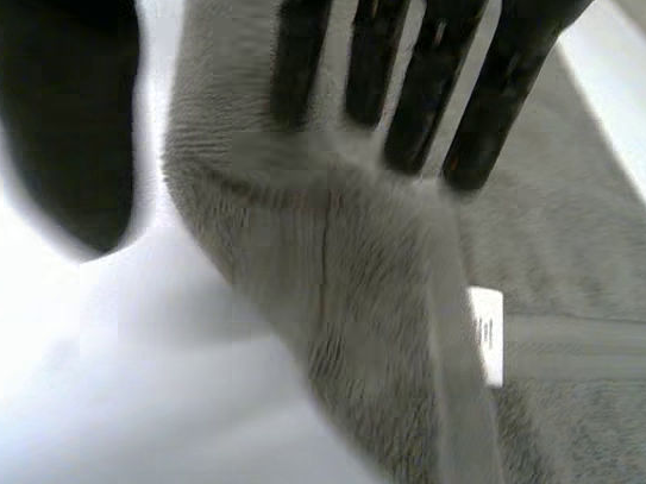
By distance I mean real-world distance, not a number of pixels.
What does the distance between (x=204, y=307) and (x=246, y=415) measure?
0.044 m

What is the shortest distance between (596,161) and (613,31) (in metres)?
0.309

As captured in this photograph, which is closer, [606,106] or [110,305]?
[110,305]

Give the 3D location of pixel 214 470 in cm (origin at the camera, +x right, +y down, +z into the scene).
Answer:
(-3.7, 7.8, 16.2)

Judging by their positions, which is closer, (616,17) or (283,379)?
(283,379)

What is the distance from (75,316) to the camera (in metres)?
0.169

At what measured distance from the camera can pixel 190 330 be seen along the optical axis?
180 millimetres

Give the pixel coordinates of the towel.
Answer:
(381,299)

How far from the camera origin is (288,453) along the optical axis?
0.551ft

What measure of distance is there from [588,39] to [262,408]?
55.1cm

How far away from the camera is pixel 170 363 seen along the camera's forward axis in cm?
17.2

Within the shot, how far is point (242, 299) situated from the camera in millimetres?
189

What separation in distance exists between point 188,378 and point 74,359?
0.041m

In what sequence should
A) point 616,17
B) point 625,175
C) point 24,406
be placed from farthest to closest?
1. point 616,17
2. point 625,175
3. point 24,406

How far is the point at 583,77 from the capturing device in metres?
0.458

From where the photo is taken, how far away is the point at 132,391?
16.5 centimetres

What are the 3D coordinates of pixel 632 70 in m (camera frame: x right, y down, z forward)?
(0.348, -0.193, 0.530)

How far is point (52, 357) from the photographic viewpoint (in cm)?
16.2

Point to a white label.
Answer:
(485,328)
